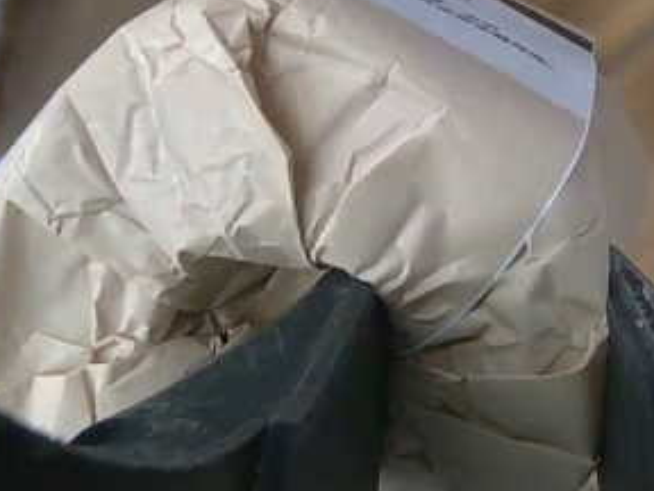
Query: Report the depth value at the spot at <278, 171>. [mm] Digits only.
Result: 126
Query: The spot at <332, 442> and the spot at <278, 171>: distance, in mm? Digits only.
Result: 44
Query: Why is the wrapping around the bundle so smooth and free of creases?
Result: The wrapping isn't smooth; it is crumpled and full of creases.
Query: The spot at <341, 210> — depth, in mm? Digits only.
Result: 124
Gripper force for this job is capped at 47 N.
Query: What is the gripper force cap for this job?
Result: 47 N
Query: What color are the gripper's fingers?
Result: They are a very dark color, close to black.
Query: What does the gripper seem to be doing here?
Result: It seems to be grasping or handling a paper-wrapped package.
